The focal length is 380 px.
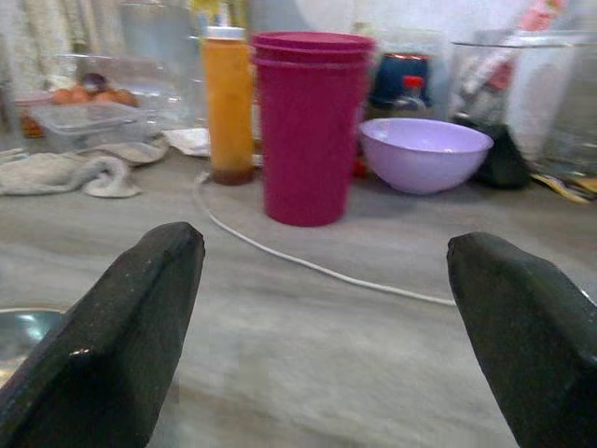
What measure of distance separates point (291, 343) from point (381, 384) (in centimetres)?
5.5

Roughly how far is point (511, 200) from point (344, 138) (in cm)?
22.5

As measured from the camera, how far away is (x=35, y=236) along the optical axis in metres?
0.321

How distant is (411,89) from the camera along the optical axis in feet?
1.584

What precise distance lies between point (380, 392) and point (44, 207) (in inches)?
13.88

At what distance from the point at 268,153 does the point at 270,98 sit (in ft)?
0.160

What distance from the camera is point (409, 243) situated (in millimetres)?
330

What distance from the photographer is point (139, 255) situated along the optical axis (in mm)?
74

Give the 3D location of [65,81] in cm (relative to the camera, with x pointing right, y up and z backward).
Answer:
(-46.3, 27.2, -75.5)

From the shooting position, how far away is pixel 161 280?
0.228ft

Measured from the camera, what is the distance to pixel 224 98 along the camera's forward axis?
39.1 cm

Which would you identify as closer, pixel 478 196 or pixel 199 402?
pixel 199 402

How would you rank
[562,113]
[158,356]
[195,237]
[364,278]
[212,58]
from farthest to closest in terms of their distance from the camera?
[562,113], [212,58], [364,278], [195,237], [158,356]

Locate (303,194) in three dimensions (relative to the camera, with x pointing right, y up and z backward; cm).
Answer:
(0.5, 2.1, -33.8)

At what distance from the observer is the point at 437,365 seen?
0.691 ft

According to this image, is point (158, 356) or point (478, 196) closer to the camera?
point (158, 356)

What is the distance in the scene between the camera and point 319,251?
1.029 feet

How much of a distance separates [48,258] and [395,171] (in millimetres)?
323

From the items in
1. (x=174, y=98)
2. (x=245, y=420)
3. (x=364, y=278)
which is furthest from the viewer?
(x=174, y=98)

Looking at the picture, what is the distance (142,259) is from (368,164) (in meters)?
0.375

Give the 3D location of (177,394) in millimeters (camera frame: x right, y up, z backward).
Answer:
(-61, -89, -190)

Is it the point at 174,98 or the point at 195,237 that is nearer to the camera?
the point at 195,237

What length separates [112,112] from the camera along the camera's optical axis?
1.655 ft
